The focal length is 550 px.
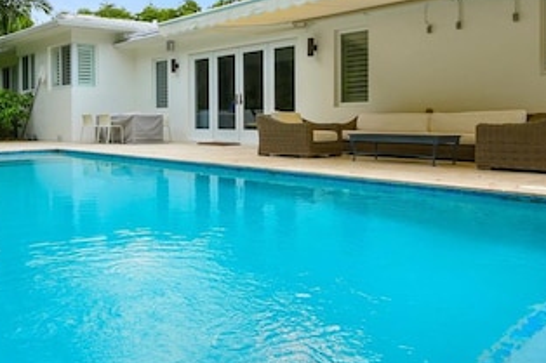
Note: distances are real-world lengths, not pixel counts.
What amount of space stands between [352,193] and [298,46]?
19.8ft

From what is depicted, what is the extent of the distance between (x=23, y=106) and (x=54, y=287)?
48.5 ft

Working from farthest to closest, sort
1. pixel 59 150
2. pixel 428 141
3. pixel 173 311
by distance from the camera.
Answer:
1. pixel 59 150
2. pixel 428 141
3. pixel 173 311

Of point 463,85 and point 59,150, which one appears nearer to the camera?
point 463,85

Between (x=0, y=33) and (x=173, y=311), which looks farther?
(x=0, y=33)

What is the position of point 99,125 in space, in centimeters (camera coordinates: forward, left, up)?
(1499, 495, 158)

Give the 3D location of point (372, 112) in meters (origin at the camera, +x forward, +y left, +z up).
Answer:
(11.84, -1.99, 1.50)

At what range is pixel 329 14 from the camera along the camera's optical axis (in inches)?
461

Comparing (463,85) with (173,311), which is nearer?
(173,311)

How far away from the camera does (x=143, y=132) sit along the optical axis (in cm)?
1520

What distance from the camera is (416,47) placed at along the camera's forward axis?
1114 centimetres

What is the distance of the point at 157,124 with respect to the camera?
1550 centimetres

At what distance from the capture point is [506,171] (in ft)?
29.2

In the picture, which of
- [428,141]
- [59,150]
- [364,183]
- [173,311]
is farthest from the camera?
[59,150]

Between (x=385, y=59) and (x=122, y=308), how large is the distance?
30.8 feet

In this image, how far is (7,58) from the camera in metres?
18.8

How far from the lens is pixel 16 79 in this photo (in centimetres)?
1837

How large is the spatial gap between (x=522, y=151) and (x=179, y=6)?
28.4 m

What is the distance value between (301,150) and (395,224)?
4.88m

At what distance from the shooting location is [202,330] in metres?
3.15

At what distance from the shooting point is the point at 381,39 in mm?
11591

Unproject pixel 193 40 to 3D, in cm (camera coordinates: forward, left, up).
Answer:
(1473, 220, 393)

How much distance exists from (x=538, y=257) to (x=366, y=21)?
8.00 meters
